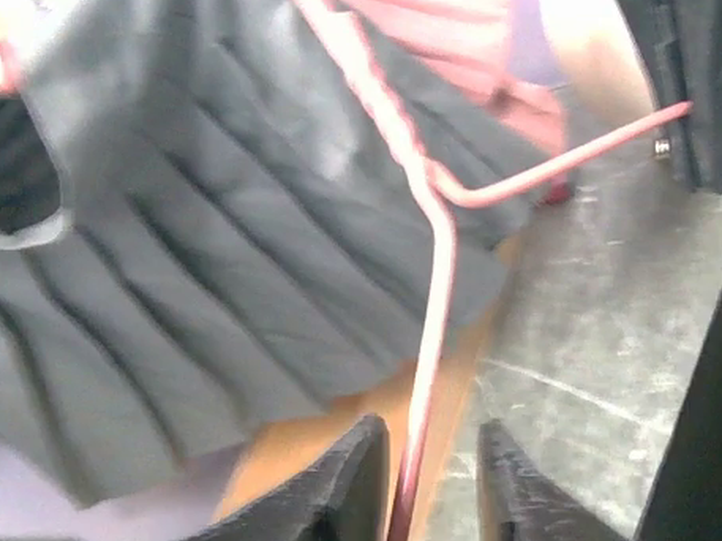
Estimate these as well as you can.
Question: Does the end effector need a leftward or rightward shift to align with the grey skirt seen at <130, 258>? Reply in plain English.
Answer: With respect to the fingers, the grey skirt seen at <130, 258> is located on the left.

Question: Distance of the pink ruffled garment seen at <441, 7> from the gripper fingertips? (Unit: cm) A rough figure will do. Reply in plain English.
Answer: The separation between the fingertips and the pink ruffled garment seen at <441, 7> measures 37 centimetres.

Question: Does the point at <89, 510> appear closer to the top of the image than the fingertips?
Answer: No.

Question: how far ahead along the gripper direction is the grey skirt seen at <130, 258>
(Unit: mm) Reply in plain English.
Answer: The fingertips would draw level with the grey skirt seen at <130, 258> after a forward move of 281 millimetres.

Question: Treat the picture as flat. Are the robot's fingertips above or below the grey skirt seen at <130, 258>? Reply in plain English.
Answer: In the picture, the robot's fingertips are below the grey skirt seen at <130, 258>.

